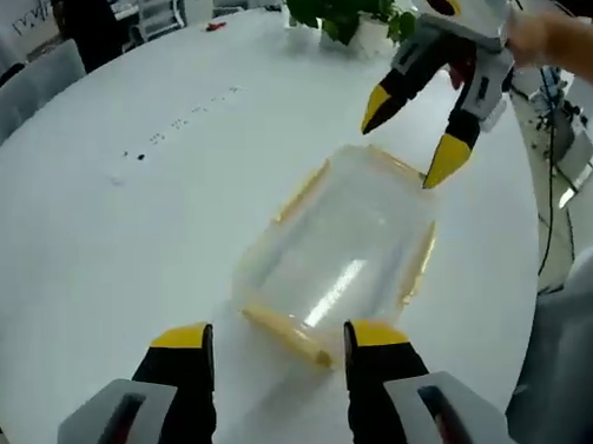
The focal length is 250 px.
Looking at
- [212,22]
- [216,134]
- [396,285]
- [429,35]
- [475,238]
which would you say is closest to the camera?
[429,35]

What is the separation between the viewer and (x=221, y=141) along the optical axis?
1.043 feet

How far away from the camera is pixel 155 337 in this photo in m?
0.184

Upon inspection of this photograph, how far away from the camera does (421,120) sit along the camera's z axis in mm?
394

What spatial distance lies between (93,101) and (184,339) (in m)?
0.610

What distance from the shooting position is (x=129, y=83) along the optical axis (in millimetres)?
423

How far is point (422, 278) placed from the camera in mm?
237

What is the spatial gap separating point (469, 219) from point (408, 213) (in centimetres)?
10.5

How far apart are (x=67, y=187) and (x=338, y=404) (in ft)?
1.457

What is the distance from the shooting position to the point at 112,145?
1.006ft

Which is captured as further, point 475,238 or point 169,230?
point 475,238

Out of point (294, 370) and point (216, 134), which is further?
point (216, 134)

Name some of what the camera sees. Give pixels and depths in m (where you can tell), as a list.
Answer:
- round white table [73, 243]: 0.217 m
- clear plastic container [338, 254]

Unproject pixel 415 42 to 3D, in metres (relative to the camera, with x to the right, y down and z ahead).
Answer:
(0.109, -0.155, 0.160)

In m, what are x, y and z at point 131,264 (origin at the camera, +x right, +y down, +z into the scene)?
(-0.171, 0.047, 0.217)

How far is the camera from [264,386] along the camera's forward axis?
17.6 centimetres

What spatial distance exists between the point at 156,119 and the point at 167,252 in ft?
0.828

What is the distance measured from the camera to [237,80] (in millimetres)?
414
